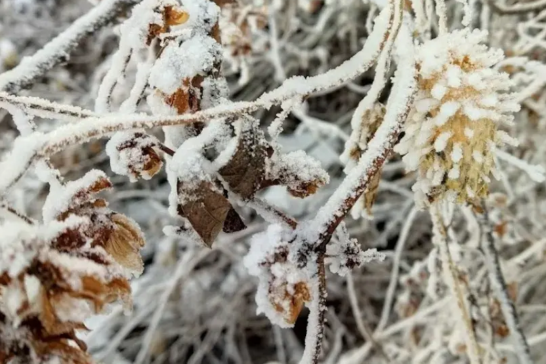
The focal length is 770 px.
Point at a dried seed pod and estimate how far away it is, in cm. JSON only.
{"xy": [456, 117], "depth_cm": 20.6}
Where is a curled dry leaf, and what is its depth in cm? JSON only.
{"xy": [246, 166], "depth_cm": 20.1}
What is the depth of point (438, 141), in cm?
20.4
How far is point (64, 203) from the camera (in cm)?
19.1
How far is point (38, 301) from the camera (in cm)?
16.6
